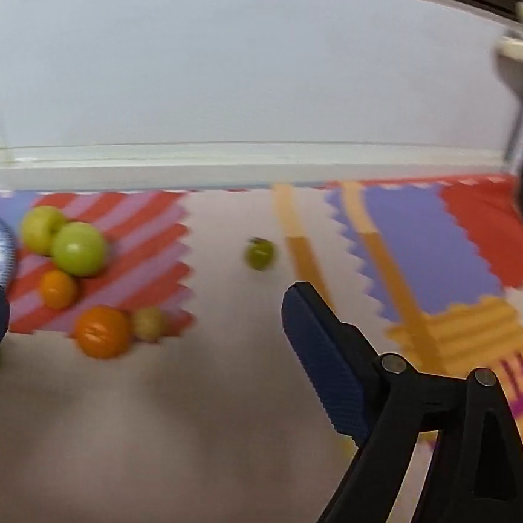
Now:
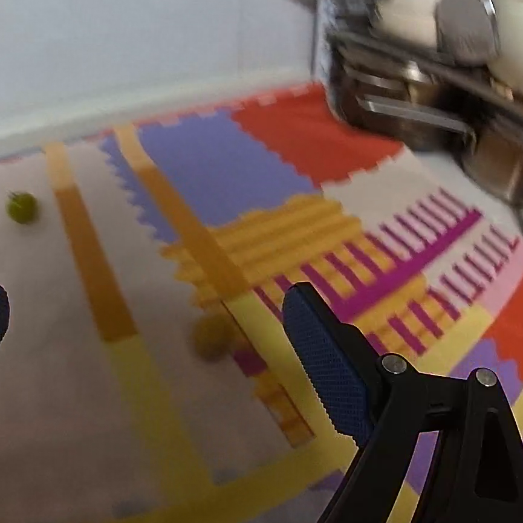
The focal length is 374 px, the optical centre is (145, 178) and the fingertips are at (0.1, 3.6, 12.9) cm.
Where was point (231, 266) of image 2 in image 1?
[438, 357]
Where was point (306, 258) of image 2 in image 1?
[489, 361]
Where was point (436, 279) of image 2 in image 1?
out of view
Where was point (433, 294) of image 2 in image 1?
out of view
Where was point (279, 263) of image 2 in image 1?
[471, 361]
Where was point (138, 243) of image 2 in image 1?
[366, 317]
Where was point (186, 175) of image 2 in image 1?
[404, 250]
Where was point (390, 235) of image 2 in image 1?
out of view
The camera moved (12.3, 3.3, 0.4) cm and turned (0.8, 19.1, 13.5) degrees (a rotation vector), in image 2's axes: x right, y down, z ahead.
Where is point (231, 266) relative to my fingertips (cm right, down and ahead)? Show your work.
Match in image 1: (438, 357)
Lens distortion: too large to triangulate
Depth by eye ≈ 27.5 cm
Right of the camera ≈ 6.6 cm
Down from the camera ≈ 6.7 cm
From the fingertips = (right, down, depth) − fingertips = (6.6, 6.7, 27.5) − (0.1, 3.6, 12.9) = (6.5, 3.1, 14.6) cm
Would the fingertips close on that exact spot? no
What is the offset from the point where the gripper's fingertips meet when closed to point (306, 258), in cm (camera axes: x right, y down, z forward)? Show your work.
Match in image 1: (489, 361)
Lens distortion: too large to triangulate
Depth by eye ≈ 27.3 cm
Right of the camera ≈ 12.8 cm
Down from the camera ≈ 6.3 cm
From the fingertips = (right, down, depth) − fingertips = (12.8, 6.3, 27.3) − (0.1, 3.6, 12.9) = (12.7, 2.7, 14.4) cm
Would the fingertips close on that exact spot? no
